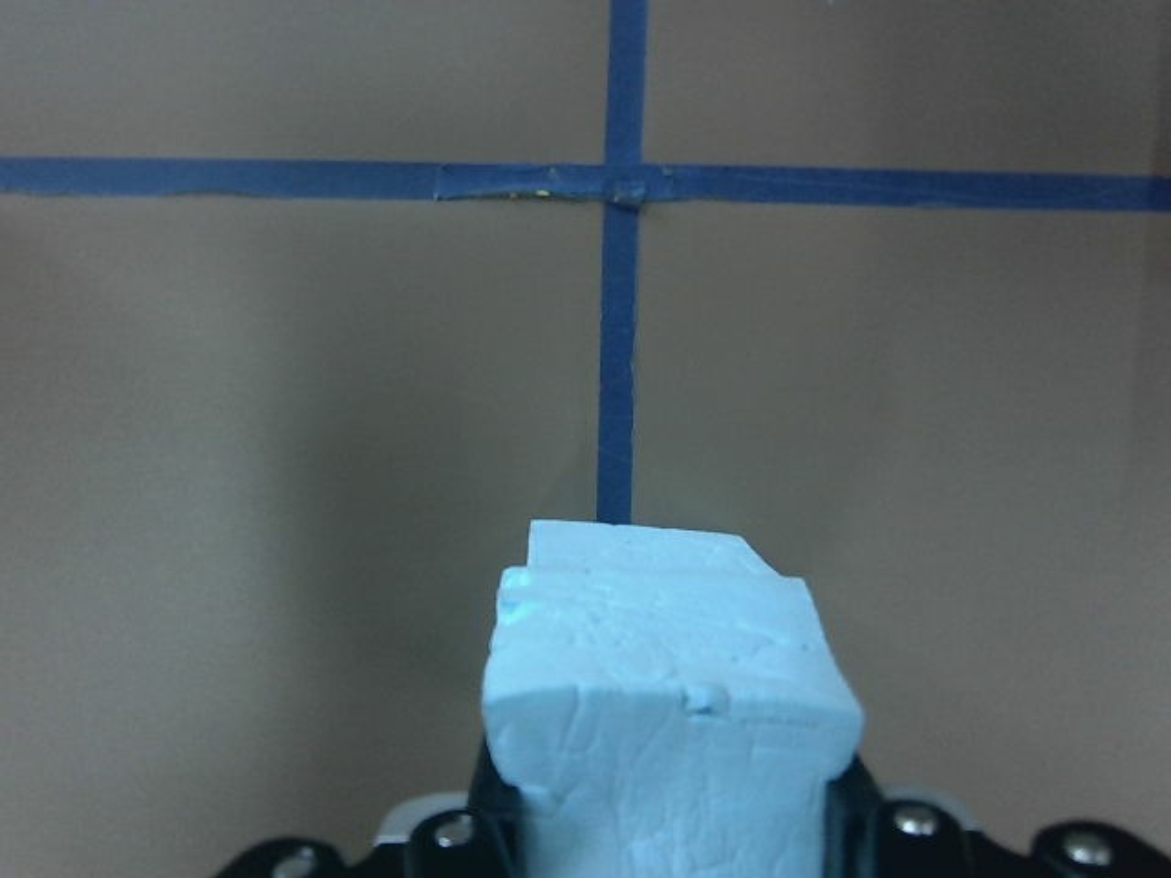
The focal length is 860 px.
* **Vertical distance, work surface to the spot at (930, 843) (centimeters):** 14
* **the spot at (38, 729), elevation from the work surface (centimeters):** 0
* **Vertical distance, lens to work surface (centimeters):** 24
